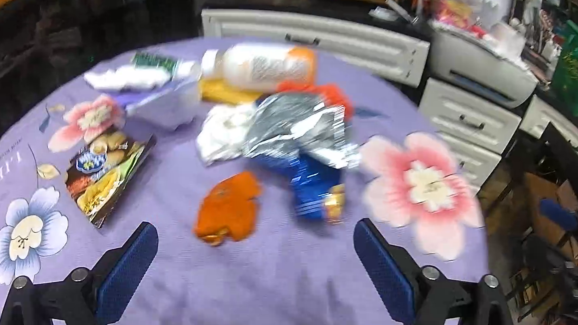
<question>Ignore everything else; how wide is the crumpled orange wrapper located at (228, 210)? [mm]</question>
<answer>44</answer>
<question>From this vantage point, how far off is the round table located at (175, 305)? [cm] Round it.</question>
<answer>14</answer>
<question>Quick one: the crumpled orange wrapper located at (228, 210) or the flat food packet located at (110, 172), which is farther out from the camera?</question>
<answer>flat food packet</answer>
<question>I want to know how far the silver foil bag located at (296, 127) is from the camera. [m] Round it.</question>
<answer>0.19</answer>
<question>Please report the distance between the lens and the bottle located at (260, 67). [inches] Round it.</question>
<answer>11</answer>
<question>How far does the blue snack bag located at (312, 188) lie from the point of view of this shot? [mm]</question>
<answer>180</answer>
